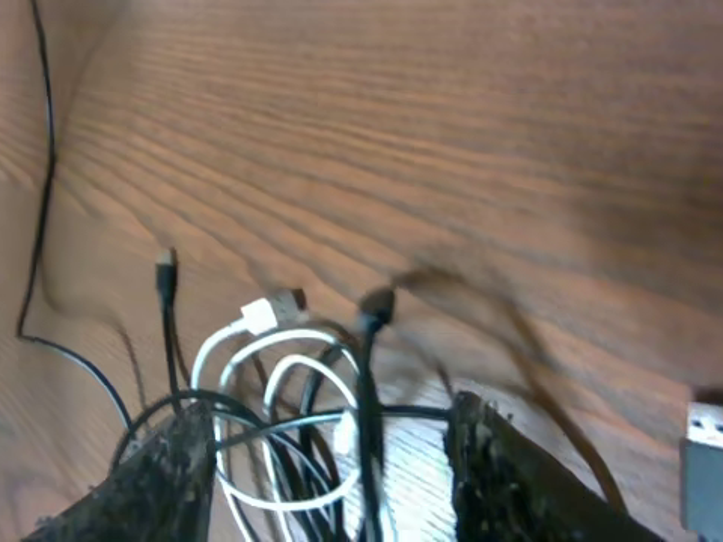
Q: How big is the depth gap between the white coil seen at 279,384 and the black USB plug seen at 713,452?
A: ~8.3 cm
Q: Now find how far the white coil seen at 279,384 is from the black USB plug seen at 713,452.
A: ~17.2 cm
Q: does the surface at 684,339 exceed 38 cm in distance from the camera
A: Nope
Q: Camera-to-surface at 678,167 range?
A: ~17.7 cm
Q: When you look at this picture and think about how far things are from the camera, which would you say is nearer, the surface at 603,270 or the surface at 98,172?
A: The surface at 603,270
